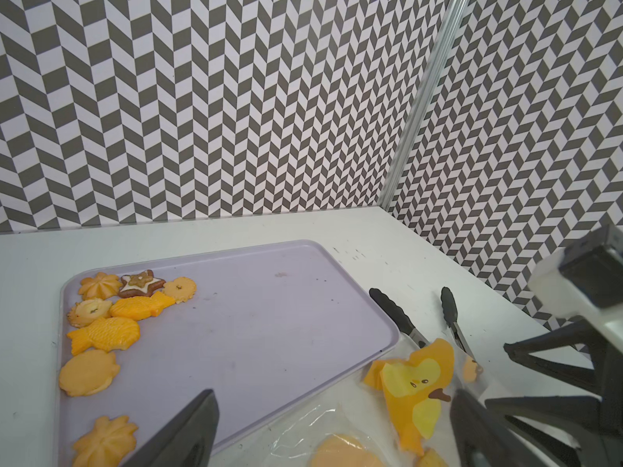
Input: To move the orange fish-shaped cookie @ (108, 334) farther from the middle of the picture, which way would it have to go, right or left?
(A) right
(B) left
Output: B
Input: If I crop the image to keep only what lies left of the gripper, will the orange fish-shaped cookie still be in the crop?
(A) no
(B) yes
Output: B
